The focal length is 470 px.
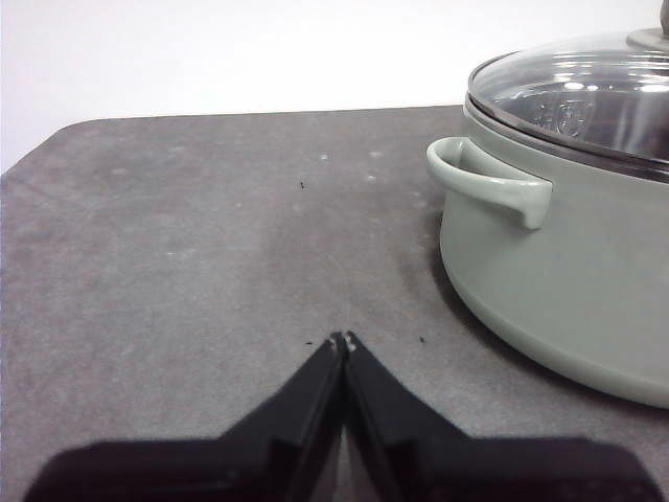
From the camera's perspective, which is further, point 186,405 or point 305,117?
point 305,117

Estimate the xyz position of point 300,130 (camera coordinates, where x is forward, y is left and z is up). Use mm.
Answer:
(670, 59, 171)

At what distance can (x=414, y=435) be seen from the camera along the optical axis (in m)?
0.079

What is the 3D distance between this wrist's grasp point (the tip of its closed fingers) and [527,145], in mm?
148

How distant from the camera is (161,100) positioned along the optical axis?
0.726m

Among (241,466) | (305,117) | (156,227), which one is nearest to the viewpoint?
(241,466)

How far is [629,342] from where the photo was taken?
0.222 metres

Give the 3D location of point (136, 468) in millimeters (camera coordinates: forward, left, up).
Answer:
(53, 23, -24)

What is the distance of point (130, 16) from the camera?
2.170ft

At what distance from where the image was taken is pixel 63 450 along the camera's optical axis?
244mm

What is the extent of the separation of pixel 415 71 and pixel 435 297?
52.1 centimetres

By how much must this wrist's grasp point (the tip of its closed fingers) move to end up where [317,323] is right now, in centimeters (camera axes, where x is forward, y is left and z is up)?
(18.9, 1.7, -2.2)

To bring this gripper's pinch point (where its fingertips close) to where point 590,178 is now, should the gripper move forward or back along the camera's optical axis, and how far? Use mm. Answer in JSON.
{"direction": "forward", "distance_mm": 71}

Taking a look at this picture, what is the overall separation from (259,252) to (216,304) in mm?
72

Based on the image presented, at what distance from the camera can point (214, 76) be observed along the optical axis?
0.719m

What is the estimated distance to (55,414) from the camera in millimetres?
262

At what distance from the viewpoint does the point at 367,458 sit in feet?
0.290

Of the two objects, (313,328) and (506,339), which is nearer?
(506,339)

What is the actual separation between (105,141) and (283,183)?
296 millimetres

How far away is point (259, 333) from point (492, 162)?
0.180m

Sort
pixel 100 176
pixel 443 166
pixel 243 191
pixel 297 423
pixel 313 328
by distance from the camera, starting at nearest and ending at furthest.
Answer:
pixel 297 423 < pixel 443 166 < pixel 313 328 < pixel 243 191 < pixel 100 176

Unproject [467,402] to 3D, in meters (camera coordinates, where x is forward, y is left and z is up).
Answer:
(0.264, -0.070, -0.084)

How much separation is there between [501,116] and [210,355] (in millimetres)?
218

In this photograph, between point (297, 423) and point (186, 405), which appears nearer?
point (297, 423)

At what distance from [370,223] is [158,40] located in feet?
1.537

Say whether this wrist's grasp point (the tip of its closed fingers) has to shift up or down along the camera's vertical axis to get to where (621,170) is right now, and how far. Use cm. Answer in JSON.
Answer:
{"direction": "up", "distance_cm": 6.0}

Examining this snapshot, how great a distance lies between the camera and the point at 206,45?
694mm
